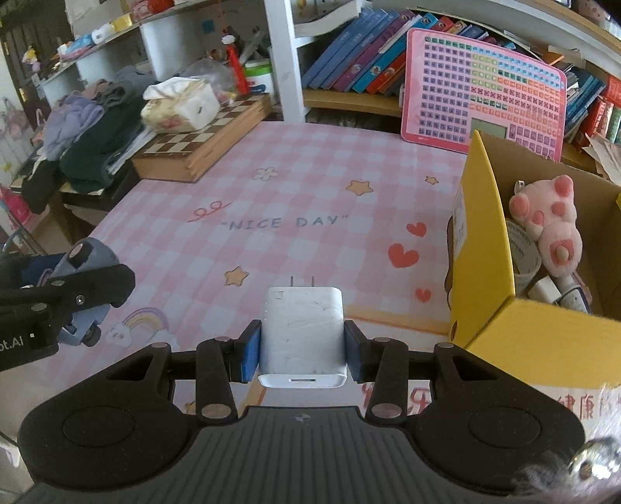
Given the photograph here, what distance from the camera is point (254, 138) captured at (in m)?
0.515

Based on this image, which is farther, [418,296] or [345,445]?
[418,296]

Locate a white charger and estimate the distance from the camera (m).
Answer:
(303,337), 0.127 m

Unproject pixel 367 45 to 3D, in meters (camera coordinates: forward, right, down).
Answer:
(0.443, 0.132, -0.413)

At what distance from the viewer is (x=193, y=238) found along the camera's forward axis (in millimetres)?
353

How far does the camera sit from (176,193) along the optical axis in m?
0.426

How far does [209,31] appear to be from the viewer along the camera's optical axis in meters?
0.678

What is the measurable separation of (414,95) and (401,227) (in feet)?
0.883

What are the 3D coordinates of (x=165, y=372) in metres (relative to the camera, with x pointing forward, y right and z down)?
(0.073, -0.039, 0.033)

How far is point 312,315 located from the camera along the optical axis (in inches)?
5.28

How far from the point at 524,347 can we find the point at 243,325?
0.240 meters

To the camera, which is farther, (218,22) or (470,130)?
(218,22)

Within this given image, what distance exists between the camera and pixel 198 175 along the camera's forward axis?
0.434 metres

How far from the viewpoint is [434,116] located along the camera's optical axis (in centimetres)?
41.9

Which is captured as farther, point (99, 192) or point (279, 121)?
point (279, 121)

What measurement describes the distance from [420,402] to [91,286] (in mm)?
241

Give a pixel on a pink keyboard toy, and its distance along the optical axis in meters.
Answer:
(485, 89), 0.359 meters

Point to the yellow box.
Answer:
(489, 240)

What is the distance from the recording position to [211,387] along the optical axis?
2.59 inches

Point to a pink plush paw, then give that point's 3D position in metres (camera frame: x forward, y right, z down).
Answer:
[547, 221], at (0.214, 0.253, -0.037)

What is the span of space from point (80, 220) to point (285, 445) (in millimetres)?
771
